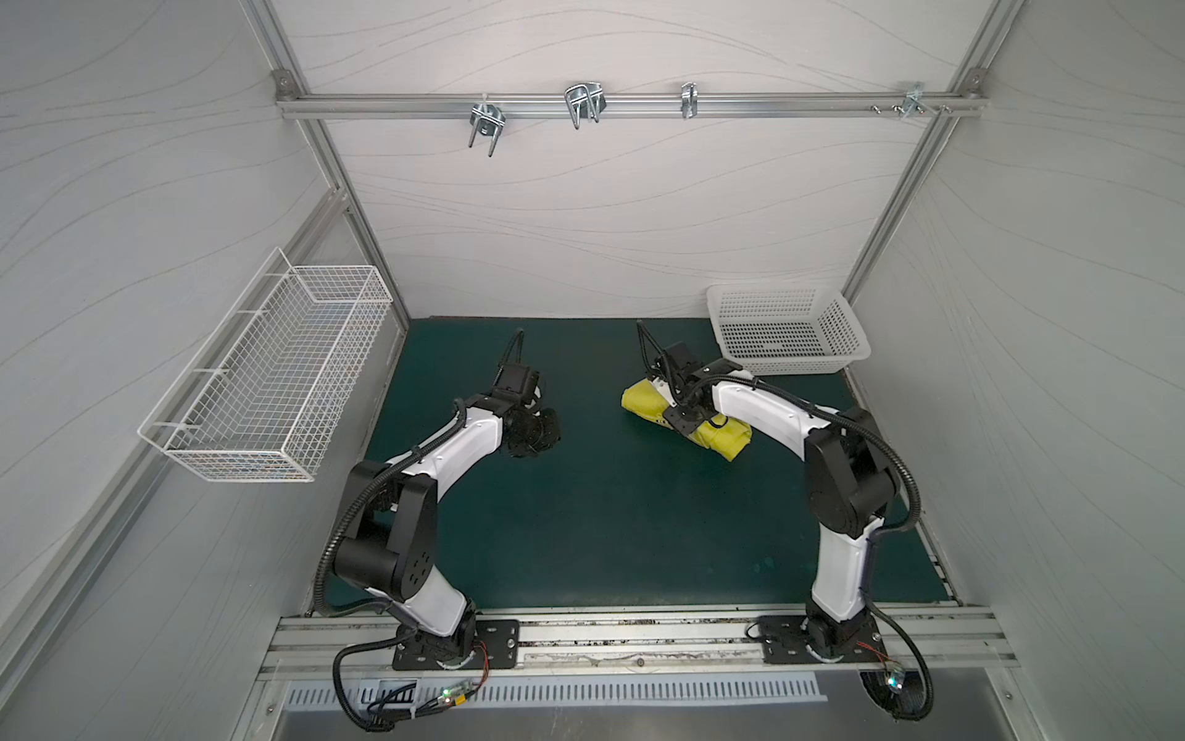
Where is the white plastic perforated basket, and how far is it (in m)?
(797, 328), 1.221 m
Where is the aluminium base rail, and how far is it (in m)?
(564, 639), 0.764 m
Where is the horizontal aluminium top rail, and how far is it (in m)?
(565, 106), 0.685 m
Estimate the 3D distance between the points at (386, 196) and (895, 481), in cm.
104.2
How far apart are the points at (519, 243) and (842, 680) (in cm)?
105.2
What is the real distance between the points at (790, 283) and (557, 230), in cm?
61.6
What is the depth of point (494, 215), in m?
1.049
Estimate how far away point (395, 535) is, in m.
0.456
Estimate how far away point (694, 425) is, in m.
0.862
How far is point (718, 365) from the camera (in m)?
0.718
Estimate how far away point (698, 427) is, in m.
0.873
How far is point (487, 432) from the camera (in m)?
0.616
